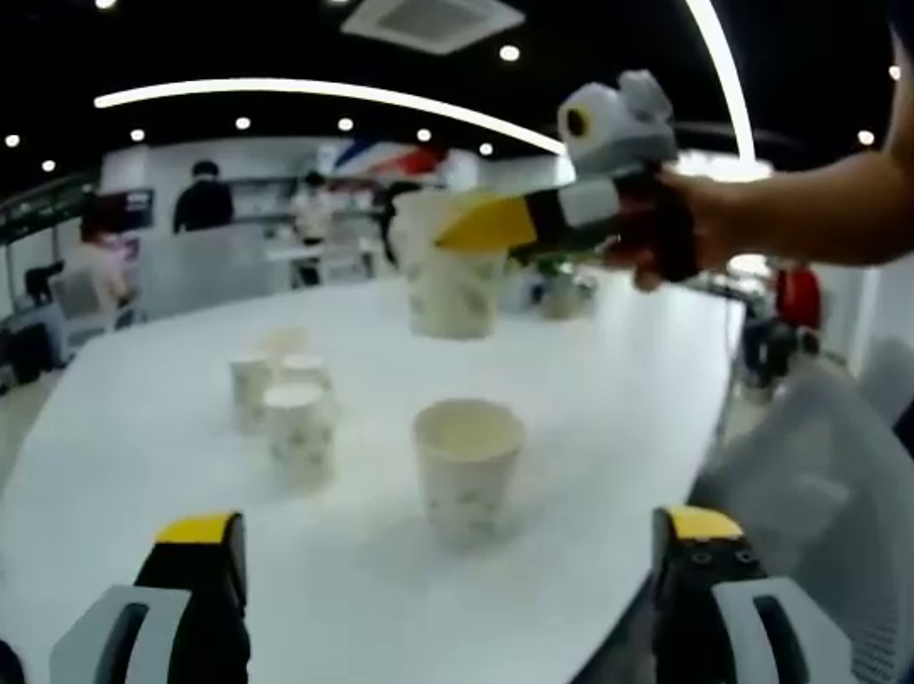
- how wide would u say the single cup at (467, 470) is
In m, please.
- ~0.058 m
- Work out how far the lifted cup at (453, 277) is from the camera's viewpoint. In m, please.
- ~0.191 m
